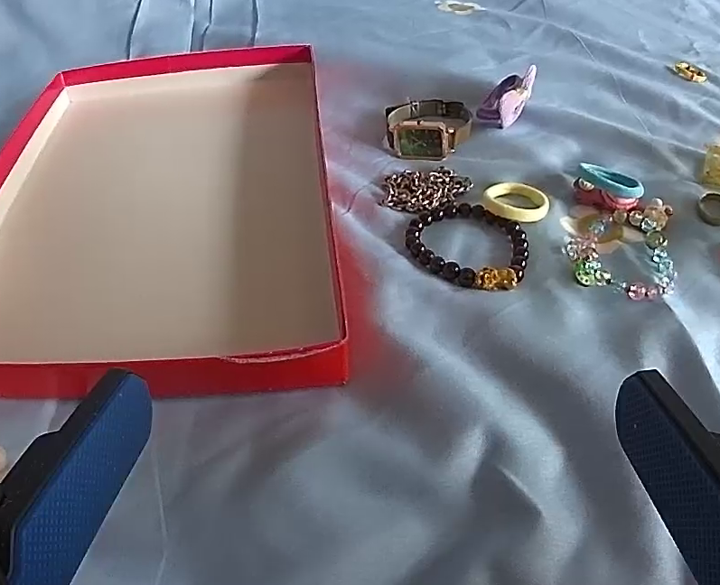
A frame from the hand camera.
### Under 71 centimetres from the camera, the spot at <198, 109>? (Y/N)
Y

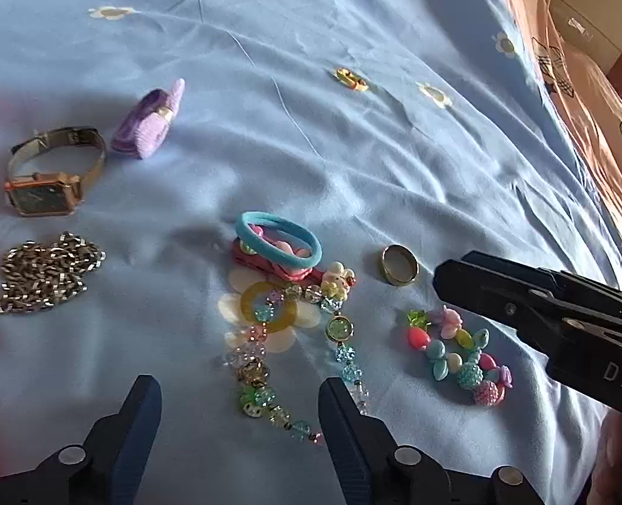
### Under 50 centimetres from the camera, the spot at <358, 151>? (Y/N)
Y

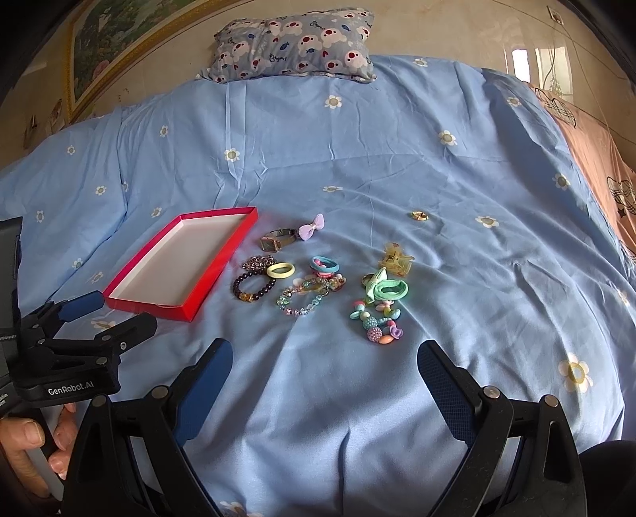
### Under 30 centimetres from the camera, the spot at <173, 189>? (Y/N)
N

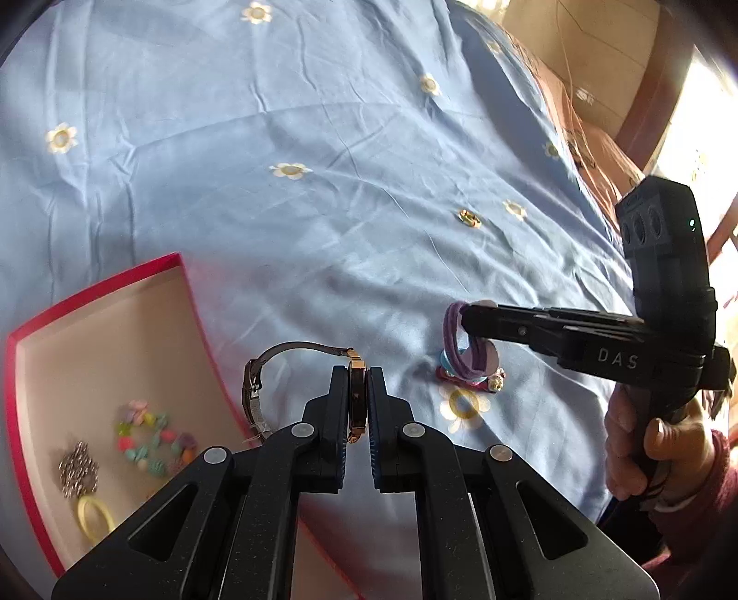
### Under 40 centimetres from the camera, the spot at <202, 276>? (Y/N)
Y

